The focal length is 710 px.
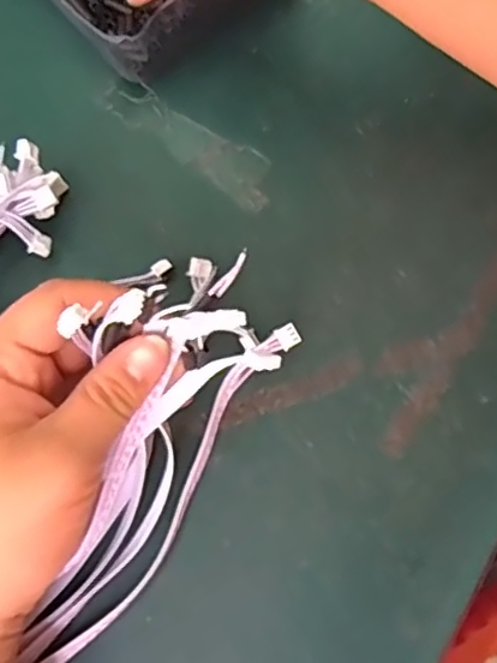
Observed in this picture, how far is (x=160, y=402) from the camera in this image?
0.902 feet

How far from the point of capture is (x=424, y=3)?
257 mm

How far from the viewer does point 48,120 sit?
33.8 cm

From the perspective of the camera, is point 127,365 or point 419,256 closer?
point 127,365

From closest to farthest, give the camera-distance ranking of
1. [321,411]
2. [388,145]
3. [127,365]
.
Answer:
[127,365], [321,411], [388,145]

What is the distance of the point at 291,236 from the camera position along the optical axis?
32.0 cm

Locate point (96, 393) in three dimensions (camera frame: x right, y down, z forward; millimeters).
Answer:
(-52, 20, 253)

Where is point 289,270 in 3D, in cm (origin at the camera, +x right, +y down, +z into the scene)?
(1.9, -2.7, 31.8)

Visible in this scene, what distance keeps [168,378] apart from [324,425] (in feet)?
0.233

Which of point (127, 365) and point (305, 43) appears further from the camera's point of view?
point (305, 43)

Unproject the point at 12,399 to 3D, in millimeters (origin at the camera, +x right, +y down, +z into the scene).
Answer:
(-76, 21, 242)

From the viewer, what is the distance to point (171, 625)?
0.291m

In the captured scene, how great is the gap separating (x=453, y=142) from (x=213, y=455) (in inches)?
7.16

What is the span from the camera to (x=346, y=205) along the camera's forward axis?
0.326m

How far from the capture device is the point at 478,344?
1.013 ft

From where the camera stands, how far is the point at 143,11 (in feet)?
1.073

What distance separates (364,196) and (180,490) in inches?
5.99

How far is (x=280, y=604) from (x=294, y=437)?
0.062 meters

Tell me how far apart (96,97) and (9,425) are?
17.5cm

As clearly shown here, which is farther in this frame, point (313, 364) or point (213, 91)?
point (213, 91)

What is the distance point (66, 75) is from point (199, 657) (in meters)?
0.264

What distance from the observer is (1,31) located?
353 mm

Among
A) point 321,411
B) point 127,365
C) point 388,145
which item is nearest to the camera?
point 127,365
